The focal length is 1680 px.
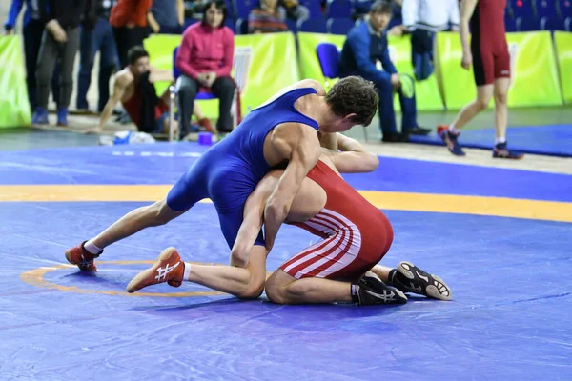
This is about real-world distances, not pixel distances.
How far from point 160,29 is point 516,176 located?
295 inches

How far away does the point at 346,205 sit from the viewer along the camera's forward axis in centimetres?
662

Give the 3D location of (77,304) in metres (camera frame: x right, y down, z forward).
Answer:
(-0.79, 0.43, 6.35)

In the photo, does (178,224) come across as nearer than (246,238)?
No

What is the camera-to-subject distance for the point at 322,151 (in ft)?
23.3

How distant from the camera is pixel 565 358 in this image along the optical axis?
5.37 meters

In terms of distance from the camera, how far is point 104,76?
19142 mm

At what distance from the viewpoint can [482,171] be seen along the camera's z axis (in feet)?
42.3

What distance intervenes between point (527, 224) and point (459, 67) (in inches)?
479

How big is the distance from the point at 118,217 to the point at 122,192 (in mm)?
1412

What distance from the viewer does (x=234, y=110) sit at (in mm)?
16554

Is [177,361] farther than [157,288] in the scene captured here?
No

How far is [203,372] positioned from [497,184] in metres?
7.09

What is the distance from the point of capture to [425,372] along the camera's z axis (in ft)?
16.7

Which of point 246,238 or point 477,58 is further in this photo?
point 477,58

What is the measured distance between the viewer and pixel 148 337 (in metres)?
5.61

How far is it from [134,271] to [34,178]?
4.47 meters

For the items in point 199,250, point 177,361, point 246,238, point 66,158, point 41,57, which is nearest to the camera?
point 177,361

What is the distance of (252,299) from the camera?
21.8 ft

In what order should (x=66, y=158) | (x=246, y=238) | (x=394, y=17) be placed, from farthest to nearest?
1. (x=394, y=17)
2. (x=66, y=158)
3. (x=246, y=238)

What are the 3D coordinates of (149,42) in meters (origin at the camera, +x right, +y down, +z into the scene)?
(-1.45, -1.58, 17.90)

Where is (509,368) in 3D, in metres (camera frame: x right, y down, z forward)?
(0.69, 0.55, 5.19)

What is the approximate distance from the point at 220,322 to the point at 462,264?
6.64 feet
